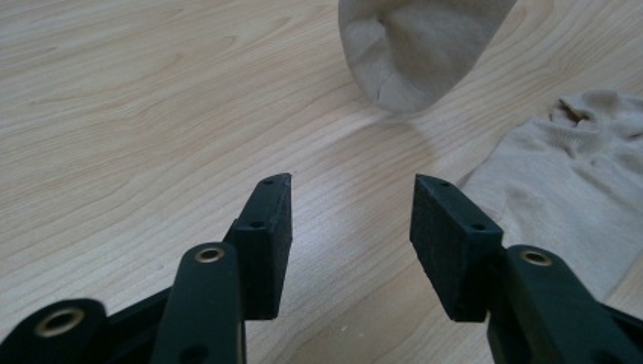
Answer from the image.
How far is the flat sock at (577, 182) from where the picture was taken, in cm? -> 18 cm.
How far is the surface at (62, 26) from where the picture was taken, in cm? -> 26 cm.
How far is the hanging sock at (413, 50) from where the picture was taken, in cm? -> 17 cm.
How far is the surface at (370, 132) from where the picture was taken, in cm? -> 20 cm.
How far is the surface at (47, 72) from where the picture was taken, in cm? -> 23 cm.
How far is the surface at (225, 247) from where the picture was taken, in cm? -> 7 cm.
